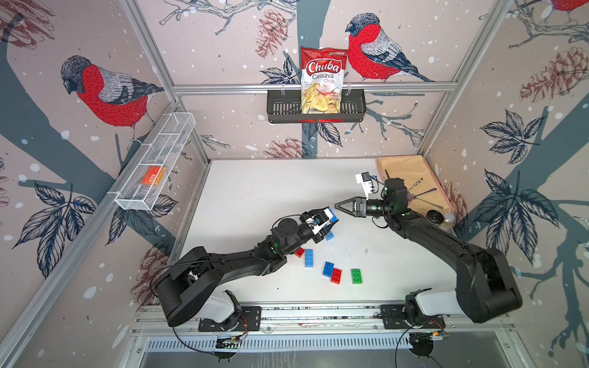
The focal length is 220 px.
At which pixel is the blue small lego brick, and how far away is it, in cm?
(328, 267), 84.1 cm
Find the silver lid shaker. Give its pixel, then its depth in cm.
(449, 217), 86.8 cm
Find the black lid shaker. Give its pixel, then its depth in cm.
(434, 216), 86.8 cm
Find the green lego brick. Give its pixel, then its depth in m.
(356, 278), 0.815 m
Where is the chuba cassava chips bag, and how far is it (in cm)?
(322, 69), 86.6 cm
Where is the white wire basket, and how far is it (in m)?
(139, 185), 0.719 m
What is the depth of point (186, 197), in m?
1.116
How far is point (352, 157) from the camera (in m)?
1.261
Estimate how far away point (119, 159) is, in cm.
70.3
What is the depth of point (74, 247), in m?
0.533
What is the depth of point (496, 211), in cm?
78.9
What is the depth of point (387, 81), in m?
0.965
